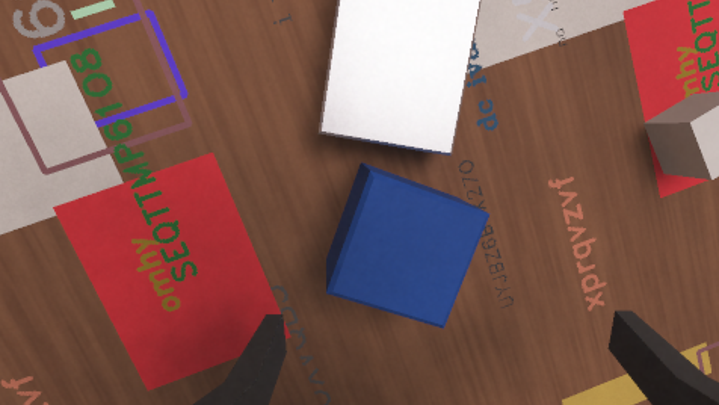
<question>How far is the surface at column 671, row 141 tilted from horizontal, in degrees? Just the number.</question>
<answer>90</answer>
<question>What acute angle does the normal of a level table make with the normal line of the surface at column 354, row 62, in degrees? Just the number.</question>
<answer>0</answer>
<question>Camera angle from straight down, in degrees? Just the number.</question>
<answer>10</answer>
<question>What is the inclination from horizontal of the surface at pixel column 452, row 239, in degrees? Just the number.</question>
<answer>0</answer>
